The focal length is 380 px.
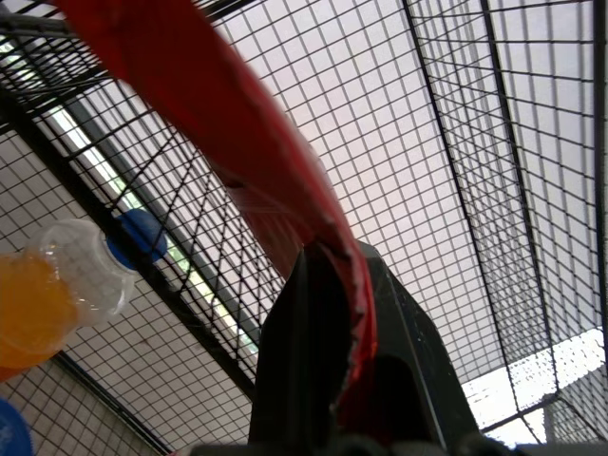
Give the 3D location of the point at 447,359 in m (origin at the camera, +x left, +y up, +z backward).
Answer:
(-0.027, -0.025, -0.071)

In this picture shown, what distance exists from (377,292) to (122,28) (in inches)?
2.72

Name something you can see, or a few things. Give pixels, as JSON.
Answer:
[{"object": "red foil", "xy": [238, 161]}, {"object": "orange bottle", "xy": [38, 295]}]

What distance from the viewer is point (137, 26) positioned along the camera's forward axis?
68 mm

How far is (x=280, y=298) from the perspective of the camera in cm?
7.8

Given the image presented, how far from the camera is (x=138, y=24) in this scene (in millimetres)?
68

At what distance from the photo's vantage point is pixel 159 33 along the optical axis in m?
0.07

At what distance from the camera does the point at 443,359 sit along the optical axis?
0.07m

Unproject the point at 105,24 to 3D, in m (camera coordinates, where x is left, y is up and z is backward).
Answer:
(0.037, 0.038, -0.069)

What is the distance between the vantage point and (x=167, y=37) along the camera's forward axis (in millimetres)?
67

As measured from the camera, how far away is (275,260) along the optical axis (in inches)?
5.16

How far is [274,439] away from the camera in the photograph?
62 mm
